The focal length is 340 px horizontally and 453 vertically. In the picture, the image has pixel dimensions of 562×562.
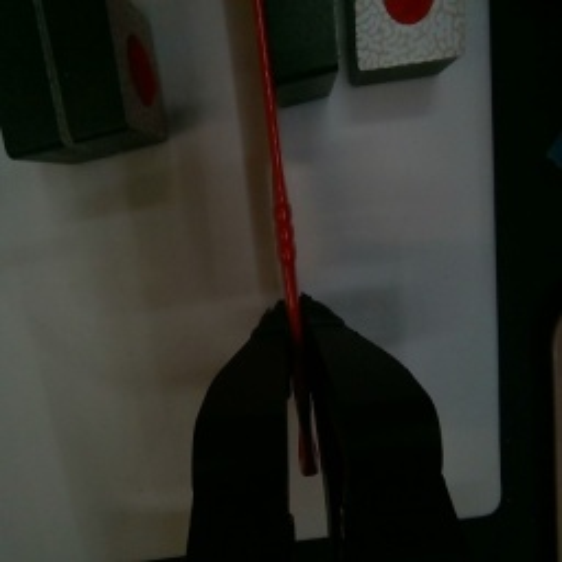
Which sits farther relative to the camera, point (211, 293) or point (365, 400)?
point (211, 293)

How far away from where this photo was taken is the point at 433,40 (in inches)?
4.61

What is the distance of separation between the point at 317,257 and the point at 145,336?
0.279 ft

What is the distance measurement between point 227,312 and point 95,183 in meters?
0.072

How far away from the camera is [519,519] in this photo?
172 millimetres

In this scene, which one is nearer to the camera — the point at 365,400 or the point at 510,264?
the point at 365,400

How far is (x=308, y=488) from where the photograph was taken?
6.85 inches

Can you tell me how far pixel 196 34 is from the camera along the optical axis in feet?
0.456

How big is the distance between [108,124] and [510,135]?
0.154 m

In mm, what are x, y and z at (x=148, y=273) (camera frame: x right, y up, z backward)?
(-62, 3, -157)

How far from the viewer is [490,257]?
0.150 meters

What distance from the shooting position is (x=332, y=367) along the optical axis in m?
0.088

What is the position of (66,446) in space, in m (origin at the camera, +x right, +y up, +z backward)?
(-0.110, -0.063, -0.173)

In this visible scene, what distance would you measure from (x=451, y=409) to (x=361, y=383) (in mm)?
107

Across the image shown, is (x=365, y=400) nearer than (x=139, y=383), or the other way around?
(x=365, y=400)

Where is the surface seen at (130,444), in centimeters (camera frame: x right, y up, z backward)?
(-7.7, -6.2, -17.2)

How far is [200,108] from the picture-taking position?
0.473ft

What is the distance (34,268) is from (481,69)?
0.673 ft

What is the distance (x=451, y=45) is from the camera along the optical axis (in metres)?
0.117

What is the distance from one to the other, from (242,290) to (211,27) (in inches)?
3.28

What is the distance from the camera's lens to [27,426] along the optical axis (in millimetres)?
171
